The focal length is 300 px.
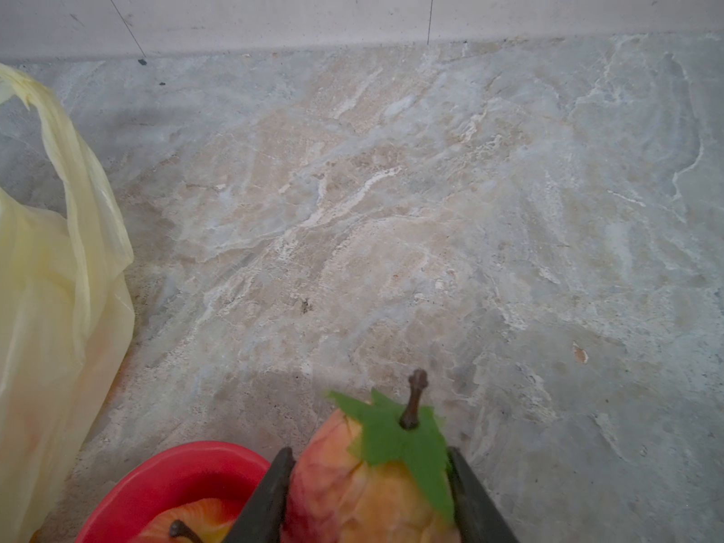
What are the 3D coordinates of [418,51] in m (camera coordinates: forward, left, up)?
(0.323, -0.058, 0.210)

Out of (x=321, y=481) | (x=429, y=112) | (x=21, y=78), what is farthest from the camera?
(x=429, y=112)

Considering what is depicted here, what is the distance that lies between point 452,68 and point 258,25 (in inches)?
8.35

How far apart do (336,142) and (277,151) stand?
5.2cm

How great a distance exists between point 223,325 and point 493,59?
1.111ft

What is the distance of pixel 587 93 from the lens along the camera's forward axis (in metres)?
0.279

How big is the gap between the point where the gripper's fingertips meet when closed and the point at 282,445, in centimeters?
10.3

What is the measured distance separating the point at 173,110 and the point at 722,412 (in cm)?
46.8

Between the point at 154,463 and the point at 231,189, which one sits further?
the point at 231,189

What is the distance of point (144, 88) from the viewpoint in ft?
1.079

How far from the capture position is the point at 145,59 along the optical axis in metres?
0.349

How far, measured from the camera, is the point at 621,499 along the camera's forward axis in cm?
14.9

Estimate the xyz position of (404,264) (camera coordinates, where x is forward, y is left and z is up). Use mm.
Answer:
(218, -30, 4)

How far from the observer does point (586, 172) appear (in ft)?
0.790

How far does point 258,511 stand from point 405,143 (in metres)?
0.260

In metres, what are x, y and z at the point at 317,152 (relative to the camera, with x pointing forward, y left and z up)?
(0.271, 0.038, 0.095)

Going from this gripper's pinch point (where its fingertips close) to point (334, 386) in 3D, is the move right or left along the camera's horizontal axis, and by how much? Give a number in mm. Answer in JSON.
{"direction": "left", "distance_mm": 21}

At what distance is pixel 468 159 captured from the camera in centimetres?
25.6

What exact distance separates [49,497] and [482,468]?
0.238 metres

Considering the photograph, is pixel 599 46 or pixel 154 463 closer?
pixel 154 463

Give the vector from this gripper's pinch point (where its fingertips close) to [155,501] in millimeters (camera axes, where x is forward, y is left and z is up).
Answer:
(35, 91, -35)

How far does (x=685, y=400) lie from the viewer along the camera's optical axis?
0.166 metres

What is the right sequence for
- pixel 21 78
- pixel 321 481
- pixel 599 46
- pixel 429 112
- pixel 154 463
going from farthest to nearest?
pixel 599 46, pixel 429 112, pixel 21 78, pixel 154 463, pixel 321 481

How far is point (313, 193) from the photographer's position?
25.2cm

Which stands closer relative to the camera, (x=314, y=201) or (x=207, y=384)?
(x=207, y=384)

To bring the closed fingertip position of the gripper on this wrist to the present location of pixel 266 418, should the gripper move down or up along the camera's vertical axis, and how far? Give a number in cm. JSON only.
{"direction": "down", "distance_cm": 2.7}

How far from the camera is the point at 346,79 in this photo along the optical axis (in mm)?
311
